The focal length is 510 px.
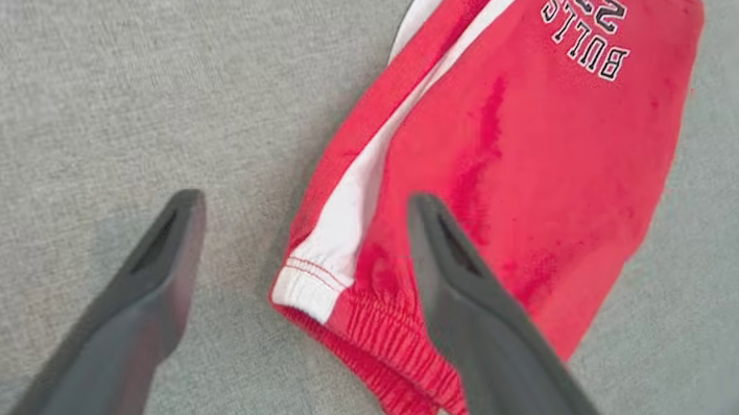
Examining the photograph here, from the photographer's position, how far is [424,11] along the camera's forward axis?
10.58 inches

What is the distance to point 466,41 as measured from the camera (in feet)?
0.794

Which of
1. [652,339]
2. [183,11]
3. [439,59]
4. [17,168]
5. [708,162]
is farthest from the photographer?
[708,162]

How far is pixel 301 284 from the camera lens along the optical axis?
0.180 metres

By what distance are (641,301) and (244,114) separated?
0.864 ft

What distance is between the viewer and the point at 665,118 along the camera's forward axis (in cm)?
32.2

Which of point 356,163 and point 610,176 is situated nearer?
point 356,163

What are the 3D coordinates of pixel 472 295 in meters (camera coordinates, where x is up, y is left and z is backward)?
(-0.014, -0.016, -0.084)

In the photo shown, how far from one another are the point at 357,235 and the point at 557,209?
4.95 inches

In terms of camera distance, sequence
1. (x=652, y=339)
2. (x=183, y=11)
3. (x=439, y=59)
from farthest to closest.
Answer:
1. (x=652, y=339)
2. (x=439, y=59)
3. (x=183, y=11)

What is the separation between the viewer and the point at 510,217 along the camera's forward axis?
259 mm

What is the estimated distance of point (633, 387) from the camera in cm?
32.9

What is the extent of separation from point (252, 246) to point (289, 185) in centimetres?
3.2

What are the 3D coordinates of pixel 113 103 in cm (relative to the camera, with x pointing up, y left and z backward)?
(4.2, 10.2, -18.9)

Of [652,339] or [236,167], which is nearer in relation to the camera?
[236,167]

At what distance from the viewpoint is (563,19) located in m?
0.291

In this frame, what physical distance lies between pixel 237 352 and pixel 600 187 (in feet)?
0.677

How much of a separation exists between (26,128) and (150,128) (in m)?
0.046

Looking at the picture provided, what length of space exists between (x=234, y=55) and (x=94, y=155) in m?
0.074

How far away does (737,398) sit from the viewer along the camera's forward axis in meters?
0.401

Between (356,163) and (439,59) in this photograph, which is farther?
(439,59)

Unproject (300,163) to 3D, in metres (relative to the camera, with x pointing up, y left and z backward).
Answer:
(0.020, 0.031, -0.225)

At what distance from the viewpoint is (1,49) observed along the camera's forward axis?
17.1 cm
